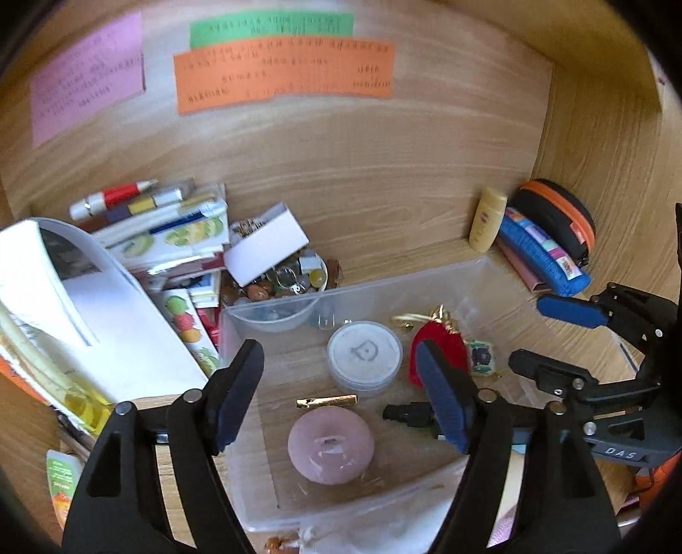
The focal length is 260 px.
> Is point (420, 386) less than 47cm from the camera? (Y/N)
Y
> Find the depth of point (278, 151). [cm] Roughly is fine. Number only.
22
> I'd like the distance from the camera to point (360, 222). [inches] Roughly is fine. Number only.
12
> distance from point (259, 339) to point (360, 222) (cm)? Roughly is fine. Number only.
18
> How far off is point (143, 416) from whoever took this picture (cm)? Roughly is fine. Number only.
6
